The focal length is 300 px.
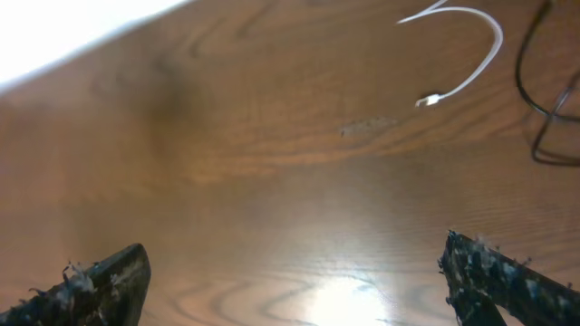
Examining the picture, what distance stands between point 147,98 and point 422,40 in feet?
1.682

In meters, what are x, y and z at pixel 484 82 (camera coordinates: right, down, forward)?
(0.249, -0.100, 0.369)

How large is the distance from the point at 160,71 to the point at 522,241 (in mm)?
646

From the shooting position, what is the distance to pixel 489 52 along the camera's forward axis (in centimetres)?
36.7

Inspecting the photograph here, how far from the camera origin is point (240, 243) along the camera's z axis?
1.655 ft

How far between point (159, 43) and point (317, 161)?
411 millimetres

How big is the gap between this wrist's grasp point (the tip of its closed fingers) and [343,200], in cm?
35.3

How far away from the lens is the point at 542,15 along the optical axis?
347 mm

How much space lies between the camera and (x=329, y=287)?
0.441 meters

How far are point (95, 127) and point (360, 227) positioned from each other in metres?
0.613

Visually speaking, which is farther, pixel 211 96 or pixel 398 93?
pixel 211 96

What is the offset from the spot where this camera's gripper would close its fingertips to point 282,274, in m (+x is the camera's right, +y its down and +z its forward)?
(-0.008, 0.147, 0.377)

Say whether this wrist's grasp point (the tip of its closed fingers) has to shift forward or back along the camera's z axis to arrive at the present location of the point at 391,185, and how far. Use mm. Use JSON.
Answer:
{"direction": "forward", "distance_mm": 315}

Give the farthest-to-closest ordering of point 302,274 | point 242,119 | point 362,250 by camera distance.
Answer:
1. point 242,119
2. point 302,274
3. point 362,250

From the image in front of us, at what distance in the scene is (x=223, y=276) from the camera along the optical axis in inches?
20.33

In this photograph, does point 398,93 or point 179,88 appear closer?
point 398,93

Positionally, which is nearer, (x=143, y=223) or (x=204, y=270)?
(x=204, y=270)

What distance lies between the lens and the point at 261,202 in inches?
19.29

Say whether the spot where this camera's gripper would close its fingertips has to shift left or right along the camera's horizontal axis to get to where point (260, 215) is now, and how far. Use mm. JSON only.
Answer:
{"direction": "left", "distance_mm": 44}

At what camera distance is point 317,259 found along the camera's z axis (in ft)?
1.477

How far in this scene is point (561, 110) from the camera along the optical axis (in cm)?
33.9

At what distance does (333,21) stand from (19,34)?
647 millimetres

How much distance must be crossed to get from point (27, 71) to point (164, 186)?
1.798 feet

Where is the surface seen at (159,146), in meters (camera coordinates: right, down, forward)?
(-0.255, -0.031, 0.583)

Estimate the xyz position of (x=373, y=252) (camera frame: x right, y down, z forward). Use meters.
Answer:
(0.123, 0.129, 0.417)

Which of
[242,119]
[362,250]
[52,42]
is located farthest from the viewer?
[52,42]

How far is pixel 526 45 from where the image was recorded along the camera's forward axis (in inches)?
13.87
